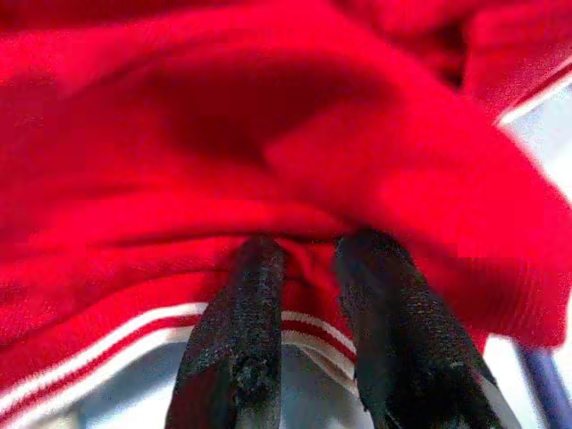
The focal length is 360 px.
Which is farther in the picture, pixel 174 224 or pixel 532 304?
pixel 174 224

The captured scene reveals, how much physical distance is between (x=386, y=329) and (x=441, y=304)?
1.2 cm

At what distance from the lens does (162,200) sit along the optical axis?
0.307ft

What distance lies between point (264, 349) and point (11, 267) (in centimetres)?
6.4

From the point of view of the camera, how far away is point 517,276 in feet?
0.233

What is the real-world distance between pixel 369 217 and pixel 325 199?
1.3cm

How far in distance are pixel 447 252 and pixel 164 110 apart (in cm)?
7.3

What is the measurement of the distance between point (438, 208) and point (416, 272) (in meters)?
0.016

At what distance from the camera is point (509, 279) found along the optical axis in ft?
0.235

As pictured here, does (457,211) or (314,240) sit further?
(314,240)

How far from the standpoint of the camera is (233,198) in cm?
9.8

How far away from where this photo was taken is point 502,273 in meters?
0.072

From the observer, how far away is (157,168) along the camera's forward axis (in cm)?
9.3

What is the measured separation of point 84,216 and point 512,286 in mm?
98

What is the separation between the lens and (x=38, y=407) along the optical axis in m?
0.080

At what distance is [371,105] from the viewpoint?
7.9 centimetres

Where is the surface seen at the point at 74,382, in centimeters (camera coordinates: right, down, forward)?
(-4.9, 4.1, 8.3)

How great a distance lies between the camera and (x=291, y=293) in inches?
3.99

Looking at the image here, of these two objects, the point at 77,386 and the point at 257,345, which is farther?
the point at 77,386

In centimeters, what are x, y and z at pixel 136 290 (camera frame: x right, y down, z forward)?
(-3.9, 2.1, 9.2)

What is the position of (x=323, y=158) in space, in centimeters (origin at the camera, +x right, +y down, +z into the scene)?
(0.9, -1.2, 8.8)
